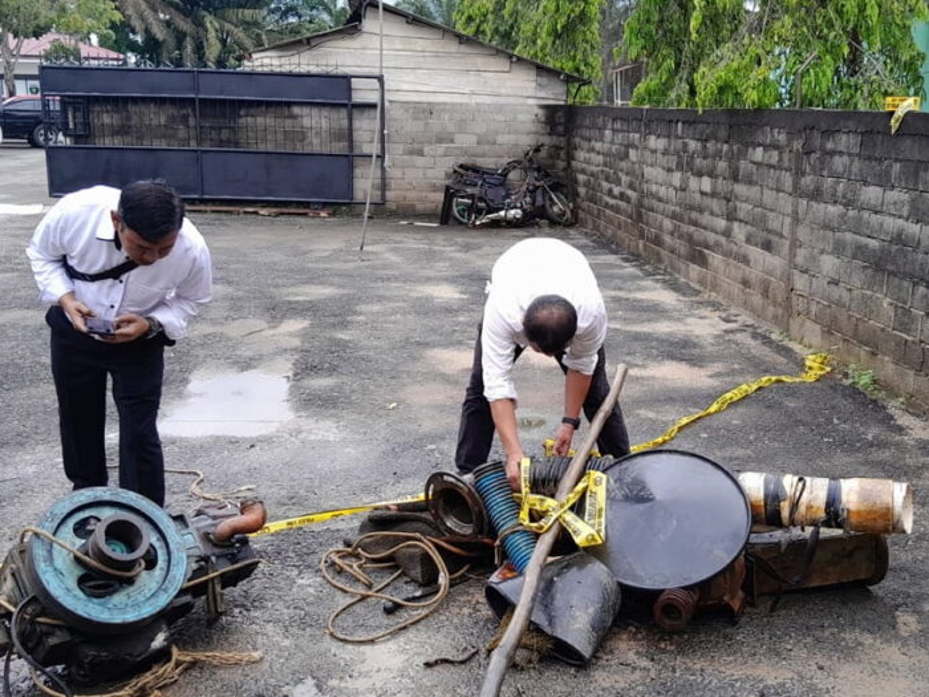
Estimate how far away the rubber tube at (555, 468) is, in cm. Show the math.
Edges: (526, 467), (612, 464)
Physical size ≈ 32.4 cm
Size in the image = √((612 - 526)² + (467 - 464)²) = 86 px
Focal length ≈ 1110 px
Distance from the camera = focal length · physical size / size in the image = 1110 · 32.4 / 86 = 418.2 cm
